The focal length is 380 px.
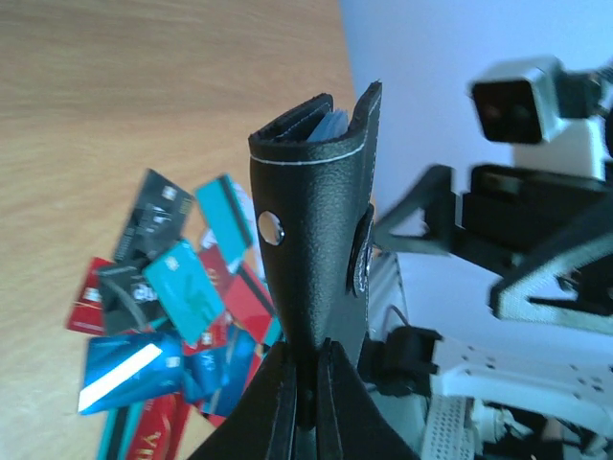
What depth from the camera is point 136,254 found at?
30.5cm

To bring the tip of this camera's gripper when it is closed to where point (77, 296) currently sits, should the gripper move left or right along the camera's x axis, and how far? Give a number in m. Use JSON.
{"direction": "left", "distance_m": 0.162}

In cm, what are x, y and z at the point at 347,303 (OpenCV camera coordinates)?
(1.0, 1.8, 8.8)

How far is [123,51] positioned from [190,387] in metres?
0.295

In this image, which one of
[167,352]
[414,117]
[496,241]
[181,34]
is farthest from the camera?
[414,117]

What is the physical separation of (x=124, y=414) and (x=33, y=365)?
8.2 centimetres

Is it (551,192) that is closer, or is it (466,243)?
(551,192)

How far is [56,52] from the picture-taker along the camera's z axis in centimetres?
26.1

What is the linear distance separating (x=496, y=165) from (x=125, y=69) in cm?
29.5

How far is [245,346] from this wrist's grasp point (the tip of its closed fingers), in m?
0.331

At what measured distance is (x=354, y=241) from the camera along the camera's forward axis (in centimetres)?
8.2

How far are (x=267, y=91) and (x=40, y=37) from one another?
0.834 feet

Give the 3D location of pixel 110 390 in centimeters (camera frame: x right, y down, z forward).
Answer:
(-14.5, 12.3, 28.0)

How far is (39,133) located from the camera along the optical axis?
0.250 metres

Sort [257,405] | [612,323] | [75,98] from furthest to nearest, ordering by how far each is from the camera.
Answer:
1. [75,98]
2. [612,323]
3. [257,405]

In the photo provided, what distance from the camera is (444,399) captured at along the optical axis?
3.119 ft

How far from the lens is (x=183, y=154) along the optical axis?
351 mm

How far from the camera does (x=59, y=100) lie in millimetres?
262

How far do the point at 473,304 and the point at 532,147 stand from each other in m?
0.632

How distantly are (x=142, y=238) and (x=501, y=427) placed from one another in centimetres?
140.1

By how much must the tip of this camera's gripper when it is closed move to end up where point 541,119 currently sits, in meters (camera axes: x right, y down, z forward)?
(0.125, -0.091, 0.101)

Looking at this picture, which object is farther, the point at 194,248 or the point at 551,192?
the point at 194,248

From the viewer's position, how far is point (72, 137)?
0.877 feet

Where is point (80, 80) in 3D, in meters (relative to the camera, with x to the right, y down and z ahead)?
(-0.165, -0.108, 0.275)

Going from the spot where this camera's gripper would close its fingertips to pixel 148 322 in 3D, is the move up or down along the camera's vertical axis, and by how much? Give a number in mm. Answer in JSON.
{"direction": "down", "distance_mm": 45}

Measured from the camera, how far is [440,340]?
49.3 cm

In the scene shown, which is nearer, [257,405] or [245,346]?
[257,405]
